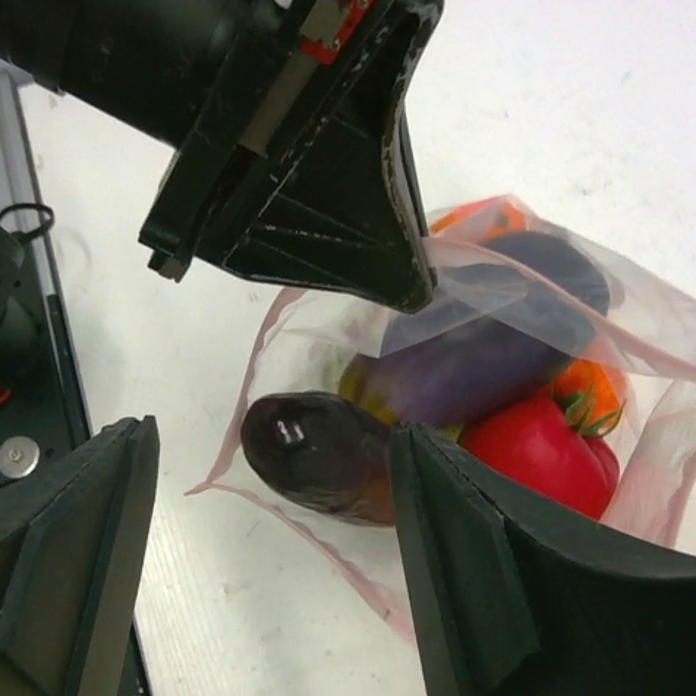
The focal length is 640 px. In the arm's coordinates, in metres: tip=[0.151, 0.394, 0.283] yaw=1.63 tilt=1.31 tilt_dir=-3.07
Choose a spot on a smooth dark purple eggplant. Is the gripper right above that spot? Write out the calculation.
Smooth dark purple eggplant: pixel (312, 438)
Going straight down, the gripper lands at: (289, 501)
Gap right in the picture ≈ 0.009 m
Gap up in the picture ≈ 0.018 m
Picture right, in the arm's axes = (cos(yaw), sin(yaw)) = (cos(1.63), sin(1.63)) = (-0.059, 0.998)
Picture up, in the arm's axes = (-sin(yaw), cos(yaw)) = (-0.998, -0.059)
Move = gap right · picture right + gap up · picture up = 0.009 · (-0.059, 0.998) + 0.018 · (-0.998, -0.059) = (-0.018, 0.008) m
New position = tip + move = (0.151, 0.394) + (-0.018, 0.008) = (0.133, 0.402) m
Distance to move = √((-0.018)² + 0.008²) = 0.01970 m
Lined up (within 0.02 m)? 0.01970 < 0.02, so yes
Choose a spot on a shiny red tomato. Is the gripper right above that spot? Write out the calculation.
Shiny red tomato: pixel (523, 440)
Going straight down, the gripper lands at: (289, 501)
Gap right in the picture ≈ 0.107 m
Gap up in the picture ≈ 0.040 m
Picture right, in the arm's axes = (cos(yaw), sin(yaw)) = (cos(1.63), sin(1.63)) = (-0.059, 0.998)
Picture up, in the arm's axes = (-sin(yaw), cos(yaw)) = (-0.998, -0.059)
Move = gap right · picture right + gap up · picture up = 0.107 · (-0.059, 0.998) + 0.040 · (-0.998, -0.059) = (-0.046, 0.104) m
New position = tip + move = (0.151, 0.394) + (-0.046, 0.104) = (0.105, 0.498) m
Distance to move = √((-0.046)² + 0.104²) = 0.114 m
Lined up (within 0.02 m)? 0.114 ≥ 0.02, so no
